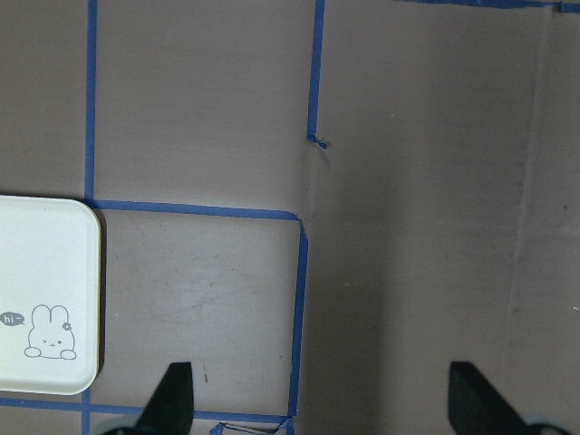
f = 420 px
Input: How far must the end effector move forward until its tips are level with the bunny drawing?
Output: 30.8cm
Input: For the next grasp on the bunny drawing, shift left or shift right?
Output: left
